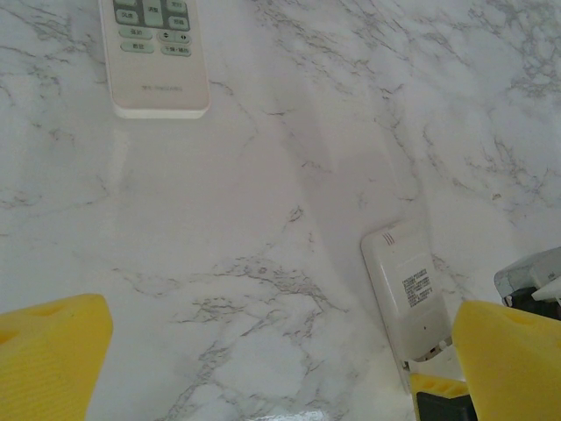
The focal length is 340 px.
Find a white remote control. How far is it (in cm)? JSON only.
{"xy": [156, 70], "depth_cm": 18.9}
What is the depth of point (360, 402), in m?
0.239
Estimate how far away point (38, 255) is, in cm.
16.9
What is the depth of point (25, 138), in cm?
17.3
